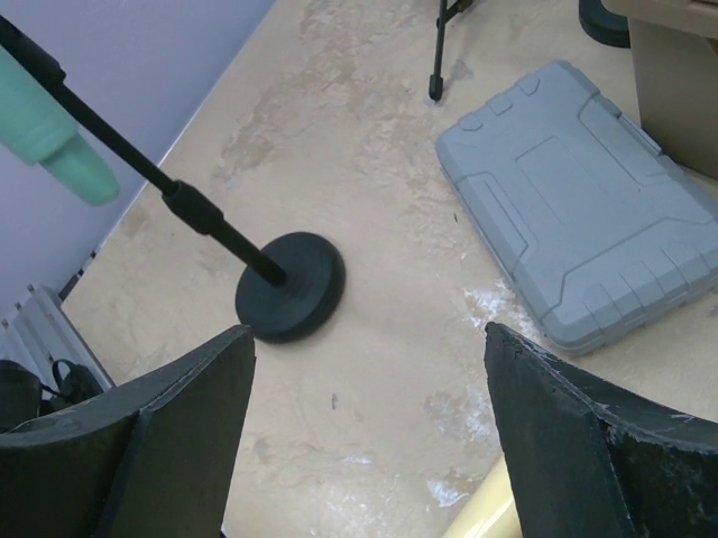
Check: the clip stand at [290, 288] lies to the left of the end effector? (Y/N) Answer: Y
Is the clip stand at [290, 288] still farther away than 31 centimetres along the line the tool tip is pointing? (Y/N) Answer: N
